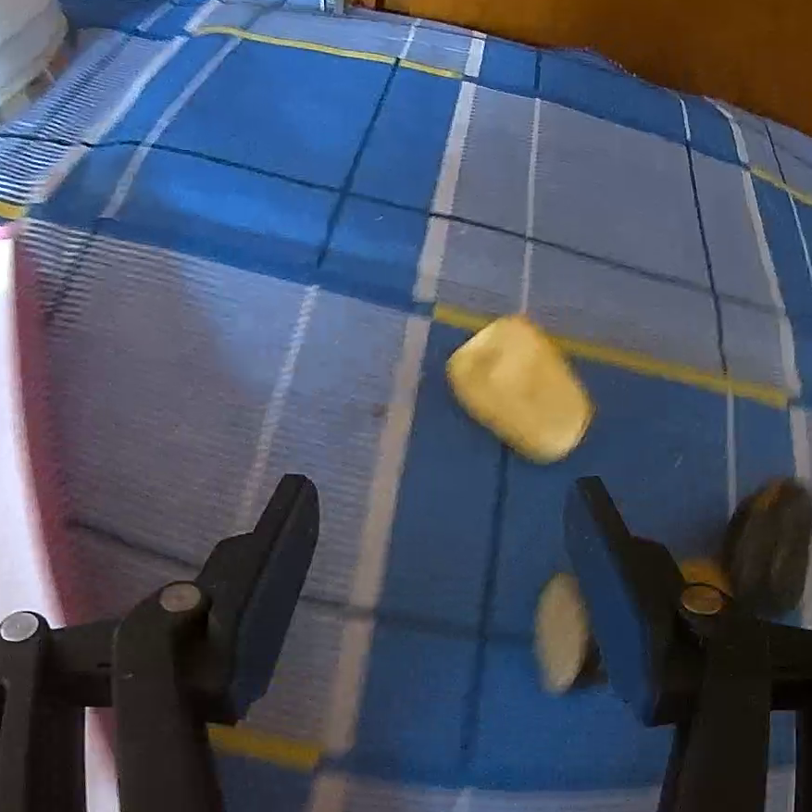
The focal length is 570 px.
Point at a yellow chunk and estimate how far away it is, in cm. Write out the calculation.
Position in the image: (509, 375)
Edge pixels: (474, 335), (572, 448)
Apparent span = sqrt((572 - 474)**2 + (448 - 335)**2) = 150 px
True span ~ 4.7 cm
Distance from the camera = focal length * true span / apparent span = 570 * 4.7 / 150 = 17.9 cm
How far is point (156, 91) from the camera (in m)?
0.244
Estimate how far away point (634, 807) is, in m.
0.127
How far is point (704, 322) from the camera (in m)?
0.233
